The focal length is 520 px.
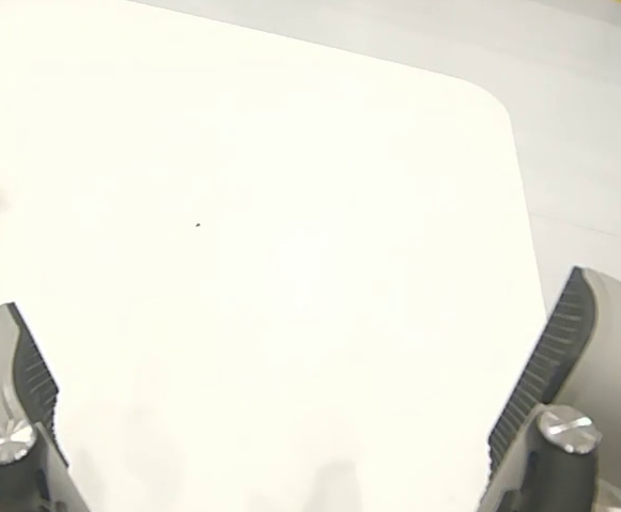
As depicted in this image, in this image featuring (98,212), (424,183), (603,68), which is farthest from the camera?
(603,68)

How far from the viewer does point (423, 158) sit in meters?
0.409

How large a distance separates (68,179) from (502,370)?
293mm

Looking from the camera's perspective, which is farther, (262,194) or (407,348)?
(262,194)

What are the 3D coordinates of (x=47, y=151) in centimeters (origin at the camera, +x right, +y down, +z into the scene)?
(-17.6, -7.3, 34.0)

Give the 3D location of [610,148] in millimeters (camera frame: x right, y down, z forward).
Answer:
(1020, -361, 1789)

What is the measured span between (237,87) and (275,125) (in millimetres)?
54

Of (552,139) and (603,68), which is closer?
(552,139)

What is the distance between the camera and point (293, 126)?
0.405 m

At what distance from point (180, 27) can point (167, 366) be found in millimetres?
338

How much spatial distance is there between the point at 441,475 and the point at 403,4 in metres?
2.291

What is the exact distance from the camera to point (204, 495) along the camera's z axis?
0.733ft

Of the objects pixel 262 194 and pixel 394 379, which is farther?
pixel 262 194

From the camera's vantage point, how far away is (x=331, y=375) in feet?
0.906

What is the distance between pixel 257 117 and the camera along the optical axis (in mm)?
404

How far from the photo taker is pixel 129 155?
1.155 feet

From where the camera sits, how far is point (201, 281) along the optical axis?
0.298m

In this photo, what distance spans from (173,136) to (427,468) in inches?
10.85

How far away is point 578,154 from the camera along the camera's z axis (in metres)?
1.730

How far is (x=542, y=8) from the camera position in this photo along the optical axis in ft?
7.911

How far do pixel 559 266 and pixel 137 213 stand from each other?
1297mm

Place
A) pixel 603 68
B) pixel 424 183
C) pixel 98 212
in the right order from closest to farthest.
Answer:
pixel 98 212 < pixel 424 183 < pixel 603 68

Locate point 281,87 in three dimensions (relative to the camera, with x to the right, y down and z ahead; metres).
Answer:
(-0.018, -0.142, 0.436)
